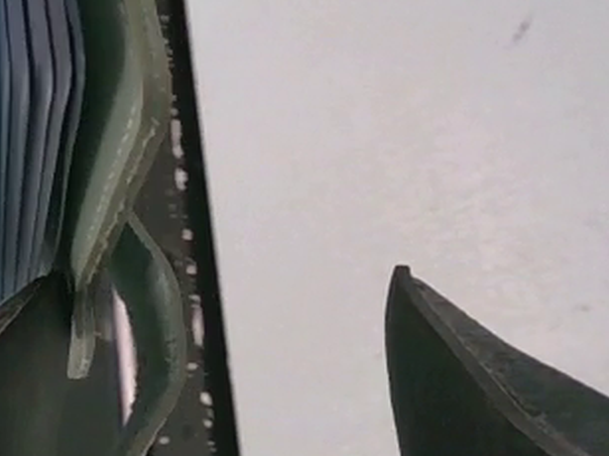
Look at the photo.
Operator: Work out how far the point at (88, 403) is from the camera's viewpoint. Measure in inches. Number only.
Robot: 17.5
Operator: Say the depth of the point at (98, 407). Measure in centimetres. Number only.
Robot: 43.9
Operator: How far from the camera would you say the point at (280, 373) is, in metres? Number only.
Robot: 0.375
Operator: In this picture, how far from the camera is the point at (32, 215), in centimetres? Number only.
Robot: 12.3
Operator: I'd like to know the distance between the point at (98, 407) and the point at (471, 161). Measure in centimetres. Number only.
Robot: 23.3
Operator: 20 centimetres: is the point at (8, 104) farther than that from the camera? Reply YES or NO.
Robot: NO
